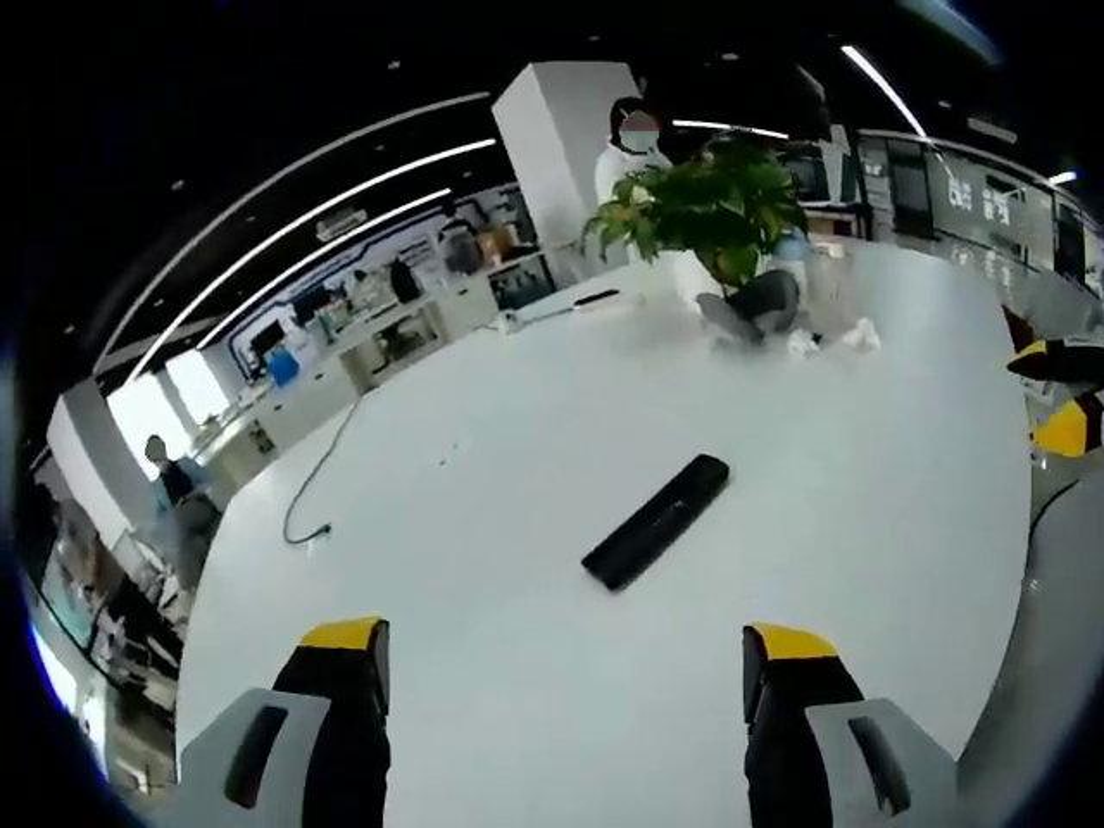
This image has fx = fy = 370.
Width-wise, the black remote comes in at 3.9 centimetres.
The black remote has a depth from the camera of 28.3 centimetres.
